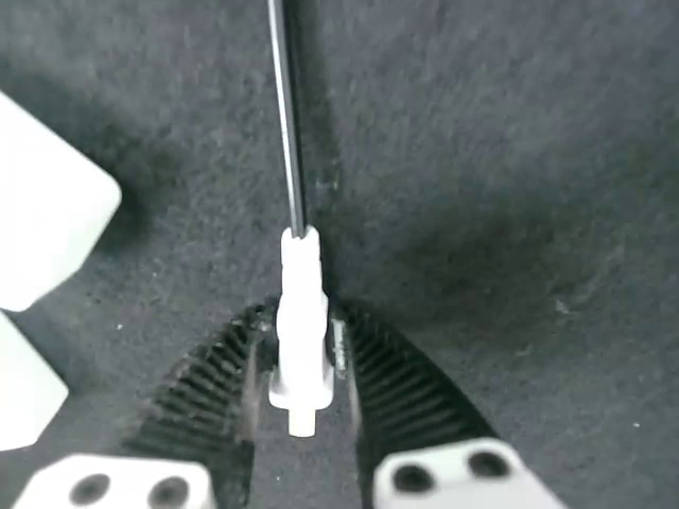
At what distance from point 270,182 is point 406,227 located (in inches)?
1.26

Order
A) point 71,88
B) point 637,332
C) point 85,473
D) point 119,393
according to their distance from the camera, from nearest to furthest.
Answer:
point 85,473 → point 71,88 → point 637,332 → point 119,393

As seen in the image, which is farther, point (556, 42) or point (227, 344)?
point (227, 344)

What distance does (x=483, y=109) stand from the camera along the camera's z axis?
9.3 centimetres

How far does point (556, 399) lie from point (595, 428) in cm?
1.8

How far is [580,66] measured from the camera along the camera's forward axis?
0.288ft

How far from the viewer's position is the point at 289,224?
110mm

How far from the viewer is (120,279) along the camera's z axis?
0.121m

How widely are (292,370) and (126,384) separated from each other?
0.188ft

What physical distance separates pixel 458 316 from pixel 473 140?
0.151ft

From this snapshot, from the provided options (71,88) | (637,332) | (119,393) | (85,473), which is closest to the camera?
(85,473)

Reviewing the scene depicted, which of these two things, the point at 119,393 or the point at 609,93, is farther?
the point at 119,393

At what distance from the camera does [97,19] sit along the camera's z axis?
0.089 metres

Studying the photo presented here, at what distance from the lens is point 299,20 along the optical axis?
0.285ft

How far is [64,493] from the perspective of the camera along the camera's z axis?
0.233 ft

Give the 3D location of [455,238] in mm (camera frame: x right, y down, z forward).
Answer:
(28, -2, 109)

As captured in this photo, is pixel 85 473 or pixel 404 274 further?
pixel 404 274

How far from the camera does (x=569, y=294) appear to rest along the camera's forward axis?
0.115m

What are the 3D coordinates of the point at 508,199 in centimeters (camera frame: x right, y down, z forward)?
(3.7, -1.0, 10.3)

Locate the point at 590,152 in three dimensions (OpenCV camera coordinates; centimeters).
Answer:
(5.1, -1.9, 9.6)

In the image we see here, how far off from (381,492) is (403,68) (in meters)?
0.073

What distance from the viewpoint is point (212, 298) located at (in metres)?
0.123

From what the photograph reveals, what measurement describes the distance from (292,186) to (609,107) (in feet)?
0.206
